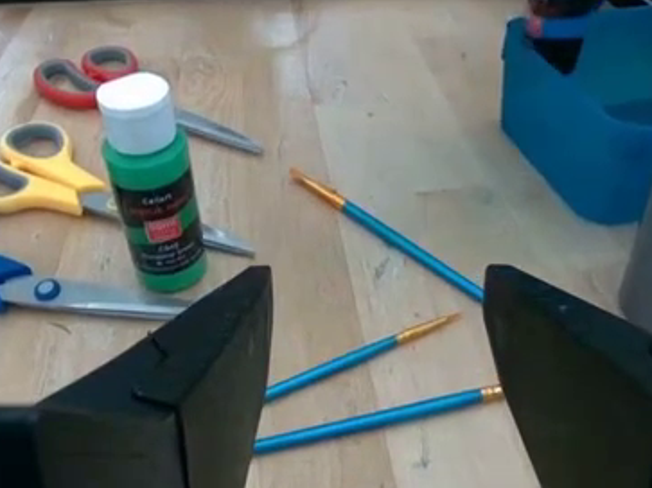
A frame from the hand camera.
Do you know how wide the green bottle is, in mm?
32 mm
